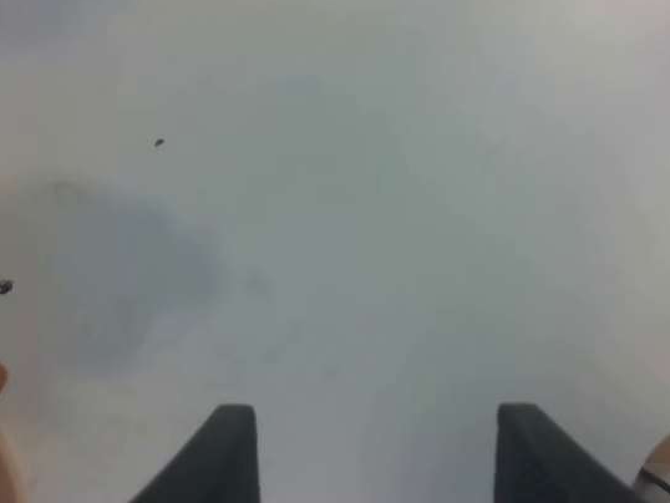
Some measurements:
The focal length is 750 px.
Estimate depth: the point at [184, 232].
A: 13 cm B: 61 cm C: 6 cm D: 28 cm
D
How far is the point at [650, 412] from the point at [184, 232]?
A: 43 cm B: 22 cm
B
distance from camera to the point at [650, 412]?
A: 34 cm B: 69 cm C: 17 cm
A
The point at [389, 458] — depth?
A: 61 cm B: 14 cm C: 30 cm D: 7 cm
C
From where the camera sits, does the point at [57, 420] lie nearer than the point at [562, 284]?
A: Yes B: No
A
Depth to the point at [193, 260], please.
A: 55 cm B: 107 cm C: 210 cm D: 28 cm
D
